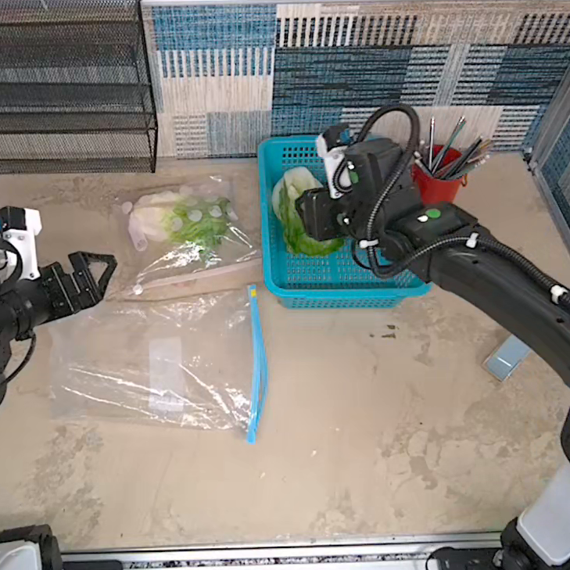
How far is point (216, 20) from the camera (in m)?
1.026
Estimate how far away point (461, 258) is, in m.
0.577
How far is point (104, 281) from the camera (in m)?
0.728
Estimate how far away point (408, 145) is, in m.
0.654
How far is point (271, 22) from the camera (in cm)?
102.8
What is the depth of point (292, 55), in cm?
108.7
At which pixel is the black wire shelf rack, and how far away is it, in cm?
(23, 79), 111.4 cm
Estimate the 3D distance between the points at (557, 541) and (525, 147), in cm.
84.8
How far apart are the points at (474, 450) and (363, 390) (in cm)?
17.4
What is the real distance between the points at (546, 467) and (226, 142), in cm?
79.5
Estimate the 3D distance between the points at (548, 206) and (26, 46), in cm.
106.0
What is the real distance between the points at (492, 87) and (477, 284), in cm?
70.9
